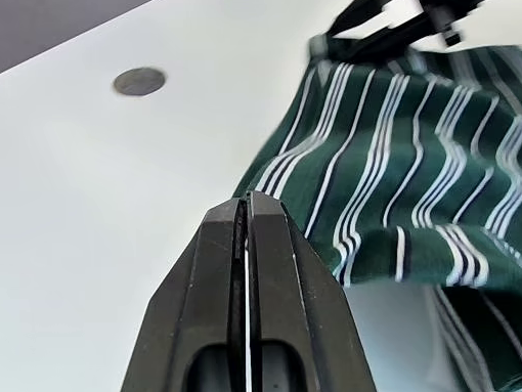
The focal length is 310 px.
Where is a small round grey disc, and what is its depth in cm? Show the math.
Location: (140, 81)
Edges: (113, 81), (165, 81)
Size in pixels = 165 - 113 = 52 px
Real size: about 6.4 cm
Depth = focal length * real size / size in pixels = 310 * 6.4 / 52 = 38.2 cm
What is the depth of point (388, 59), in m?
0.28
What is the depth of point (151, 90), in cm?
36.3
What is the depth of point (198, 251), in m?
0.07
